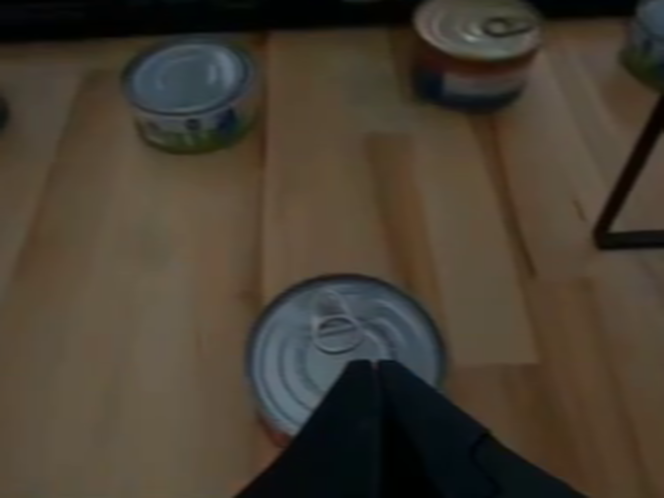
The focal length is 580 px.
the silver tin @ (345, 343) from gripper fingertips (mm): 137
